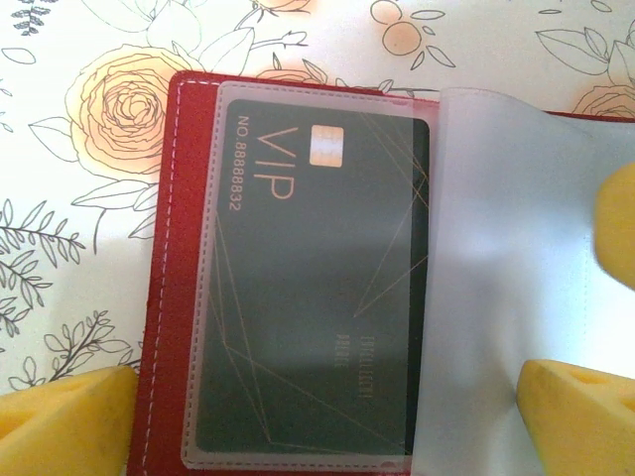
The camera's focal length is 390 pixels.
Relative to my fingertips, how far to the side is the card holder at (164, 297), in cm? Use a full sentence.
The arm's lateral step to align the jaws with the card holder at (164, 297) is 4.0 cm to the left.
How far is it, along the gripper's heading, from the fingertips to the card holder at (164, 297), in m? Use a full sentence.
The forward offset of the card holder at (164, 297) from the gripper's fingertips along the approach axis is 0.008 m.
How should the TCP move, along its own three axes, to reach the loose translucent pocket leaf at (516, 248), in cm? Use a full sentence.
Measured from the fingertips in the end effector's frame, the loose translucent pocket leaf at (516, 248) lies 4.7 cm to the right, 2.7 cm up and 1.7 cm forward.
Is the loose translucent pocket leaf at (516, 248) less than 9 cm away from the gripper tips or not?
Yes.
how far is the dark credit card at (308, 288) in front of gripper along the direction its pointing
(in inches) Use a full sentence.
Only counting the approach direction, the dark credit card at (308, 288) is forward of the fingertip plane by 0.4 in.
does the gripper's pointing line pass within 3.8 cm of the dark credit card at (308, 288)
Yes.
